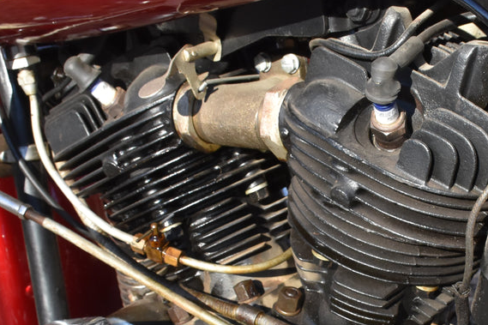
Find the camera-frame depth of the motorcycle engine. 944 mm
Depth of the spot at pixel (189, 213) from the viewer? 1045 mm
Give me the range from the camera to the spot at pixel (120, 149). 1017 mm
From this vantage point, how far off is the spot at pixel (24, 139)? 1067 mm
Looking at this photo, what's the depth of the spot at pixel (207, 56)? 973 mm
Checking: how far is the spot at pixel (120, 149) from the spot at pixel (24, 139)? 105 mm
